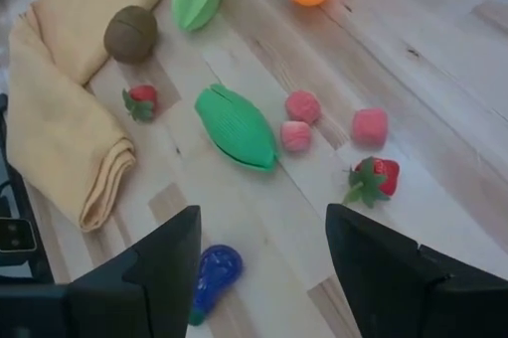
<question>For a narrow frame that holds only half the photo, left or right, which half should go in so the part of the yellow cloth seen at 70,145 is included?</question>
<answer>left</answer>
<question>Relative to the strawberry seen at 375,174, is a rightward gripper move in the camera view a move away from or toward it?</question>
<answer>toward</answer>
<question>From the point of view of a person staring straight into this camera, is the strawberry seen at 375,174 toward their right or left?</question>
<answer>left</answer>
